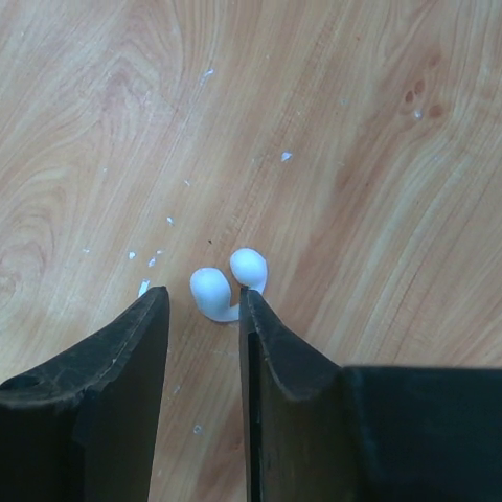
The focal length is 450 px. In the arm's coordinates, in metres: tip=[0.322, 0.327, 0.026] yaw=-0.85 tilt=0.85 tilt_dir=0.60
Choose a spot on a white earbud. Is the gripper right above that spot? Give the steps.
White earbud: pixel (210, 288)
Going straight down, the gripper lands at: (197, 299)
Error right in the image ≈ 0.005 m
Error up in the image ≈ 0.004 m
Image right, in the arm's axes = (cos(yaw), sin(yaw)) = (cos(-0.85), sin(-0.85)) = (0.660, -0.751)
Image up, in the arm's axes = (-sin(yaw), cos(yaw)) = (0.751, 0.660)
Move = error right * image right + error up * image up = 0.005 * (0.660, -0.751) + 0.004 * (0.751, 0.660) = (0.006, -0.001) m
New position = tip + move = (0.322, 0.327) + (0.006, -0.001) = (0.328, 0.326) m
Distance to move = sqrt(0.006^2 + (-0.001)^2) = 0.006 m
Lined up (within 0.02 m)? 0.006 < 0.02, so yes
